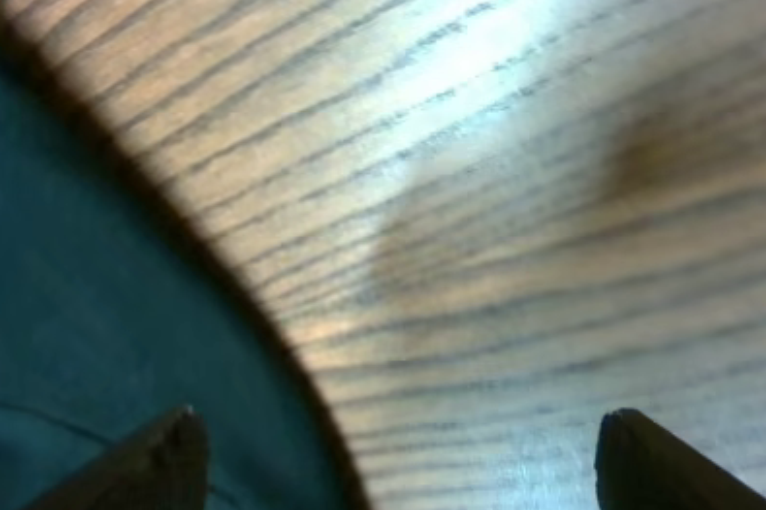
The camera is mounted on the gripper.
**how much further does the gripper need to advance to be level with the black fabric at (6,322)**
7.8 cm

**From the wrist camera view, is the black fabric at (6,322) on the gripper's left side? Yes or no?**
Yes

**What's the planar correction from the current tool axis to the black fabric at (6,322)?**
Left 11.4 cm and down 3.3 cm

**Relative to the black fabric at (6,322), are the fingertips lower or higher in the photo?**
Lower

